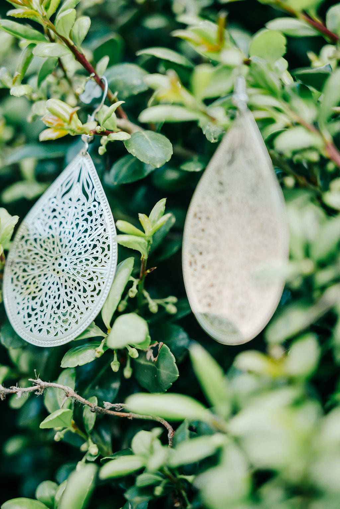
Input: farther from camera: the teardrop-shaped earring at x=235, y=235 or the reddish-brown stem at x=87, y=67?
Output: The reddish-brown stem is further away.
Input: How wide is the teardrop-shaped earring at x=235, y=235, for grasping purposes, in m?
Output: Roughly 0.029 m.
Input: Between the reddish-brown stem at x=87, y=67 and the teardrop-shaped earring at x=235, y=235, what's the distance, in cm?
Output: About 7.5 cm, straight-line.
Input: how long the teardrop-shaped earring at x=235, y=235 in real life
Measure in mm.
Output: Maybe 73 mm.
